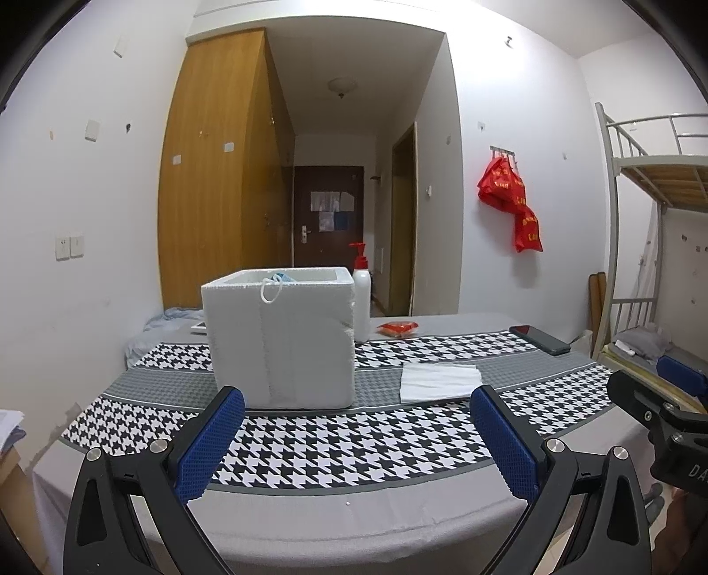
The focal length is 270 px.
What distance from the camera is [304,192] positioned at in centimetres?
368.1

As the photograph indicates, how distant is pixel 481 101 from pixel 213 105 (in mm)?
1675

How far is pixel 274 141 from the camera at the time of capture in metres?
2.06

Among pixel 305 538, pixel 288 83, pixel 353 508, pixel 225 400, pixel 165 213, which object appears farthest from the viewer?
pixel 288 83

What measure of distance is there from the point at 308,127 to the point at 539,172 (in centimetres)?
306.2

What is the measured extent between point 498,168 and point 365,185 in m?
2.75

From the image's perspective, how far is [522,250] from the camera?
142.6 centimetres

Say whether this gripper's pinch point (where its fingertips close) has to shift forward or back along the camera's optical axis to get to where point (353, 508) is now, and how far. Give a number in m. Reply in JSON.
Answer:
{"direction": "forward", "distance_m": 0.052}

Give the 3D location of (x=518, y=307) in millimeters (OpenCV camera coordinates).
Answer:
(1082, -3, 1592)

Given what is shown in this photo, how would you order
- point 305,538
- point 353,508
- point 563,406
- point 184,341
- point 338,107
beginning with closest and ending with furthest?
point 305,538 < point 353,508 < point 563,406 < point 184,341 < point 338,107

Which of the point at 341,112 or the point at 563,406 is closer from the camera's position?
the point at 563,406

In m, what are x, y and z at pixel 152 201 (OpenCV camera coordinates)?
(-1.219, -0.640, 1.199)

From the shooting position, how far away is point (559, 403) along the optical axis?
0.975 ft

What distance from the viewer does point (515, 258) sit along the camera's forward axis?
4.936 ft

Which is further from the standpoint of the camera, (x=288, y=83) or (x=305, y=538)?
(x=288, y=83)

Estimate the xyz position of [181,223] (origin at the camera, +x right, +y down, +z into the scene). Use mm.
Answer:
(-1039, -505, 1324)

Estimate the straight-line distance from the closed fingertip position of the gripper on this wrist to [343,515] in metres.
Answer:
0.14

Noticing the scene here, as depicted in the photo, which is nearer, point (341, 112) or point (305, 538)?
point (305, 538)

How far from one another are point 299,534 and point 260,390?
186 mm

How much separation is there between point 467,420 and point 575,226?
2098 mm

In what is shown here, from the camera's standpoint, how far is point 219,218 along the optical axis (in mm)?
1355

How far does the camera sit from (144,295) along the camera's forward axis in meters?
1.22

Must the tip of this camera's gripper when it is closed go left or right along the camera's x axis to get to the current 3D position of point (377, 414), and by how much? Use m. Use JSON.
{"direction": "right", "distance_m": 0.026}

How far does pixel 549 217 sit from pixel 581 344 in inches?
39.23

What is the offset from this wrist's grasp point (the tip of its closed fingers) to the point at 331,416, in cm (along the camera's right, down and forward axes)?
(-3.0, 9.8, 18.3)

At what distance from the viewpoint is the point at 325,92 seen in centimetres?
218.0

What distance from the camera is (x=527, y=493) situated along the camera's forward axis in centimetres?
5.5
